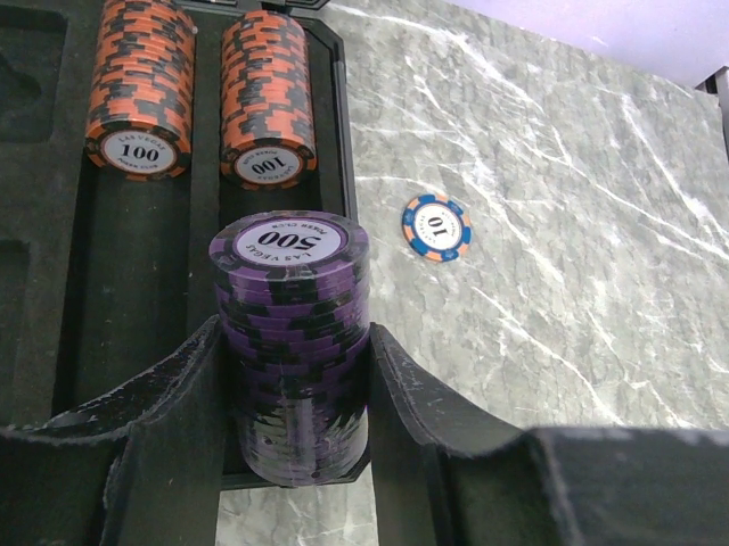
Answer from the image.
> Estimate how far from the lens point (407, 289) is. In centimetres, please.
26.0
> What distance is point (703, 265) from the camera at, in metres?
0.329
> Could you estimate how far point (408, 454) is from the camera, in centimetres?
6.8
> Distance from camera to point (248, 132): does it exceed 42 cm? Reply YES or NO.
NO
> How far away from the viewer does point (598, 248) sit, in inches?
12.1
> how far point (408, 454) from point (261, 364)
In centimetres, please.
5.7
